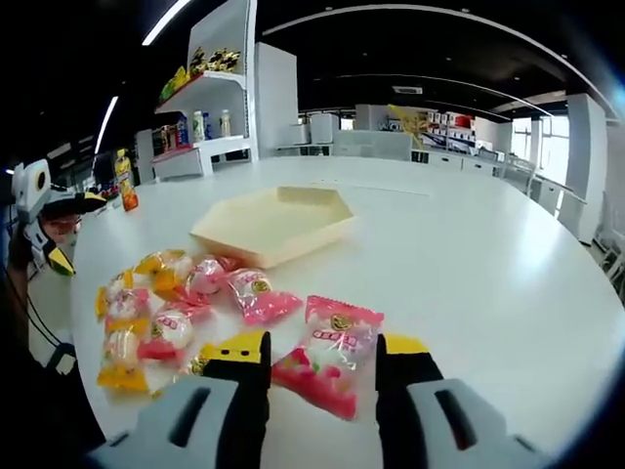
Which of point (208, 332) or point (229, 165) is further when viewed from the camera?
point (229, 165)

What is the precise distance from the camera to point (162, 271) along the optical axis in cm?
16.2

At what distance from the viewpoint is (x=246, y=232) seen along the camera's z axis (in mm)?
260

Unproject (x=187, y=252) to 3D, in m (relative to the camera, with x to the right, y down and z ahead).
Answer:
(-0.176, 0.023, 0.229)

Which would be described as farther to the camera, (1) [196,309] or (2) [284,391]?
(1) [196,309]

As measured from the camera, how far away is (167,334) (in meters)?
0.096

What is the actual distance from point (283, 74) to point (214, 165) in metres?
2.551

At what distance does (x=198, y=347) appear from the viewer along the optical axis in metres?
0.112

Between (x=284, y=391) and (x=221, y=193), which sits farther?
(x=221, y=193)

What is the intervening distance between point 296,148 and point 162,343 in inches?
111.01

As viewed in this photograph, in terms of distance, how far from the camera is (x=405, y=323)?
13.1 cm

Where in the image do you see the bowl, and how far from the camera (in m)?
(273, 227), 0.271 m

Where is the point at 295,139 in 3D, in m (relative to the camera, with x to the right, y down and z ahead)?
(-0.353, -1.301, 2.552)

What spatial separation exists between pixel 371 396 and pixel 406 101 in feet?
22.438

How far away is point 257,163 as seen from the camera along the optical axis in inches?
39.11

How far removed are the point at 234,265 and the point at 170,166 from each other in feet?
3.834

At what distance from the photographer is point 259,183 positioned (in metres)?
0.560

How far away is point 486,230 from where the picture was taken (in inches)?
9.89

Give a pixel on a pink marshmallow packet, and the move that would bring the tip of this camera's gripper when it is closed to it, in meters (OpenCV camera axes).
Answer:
(330,364), offset (-0.007, 0.013, -0.034)
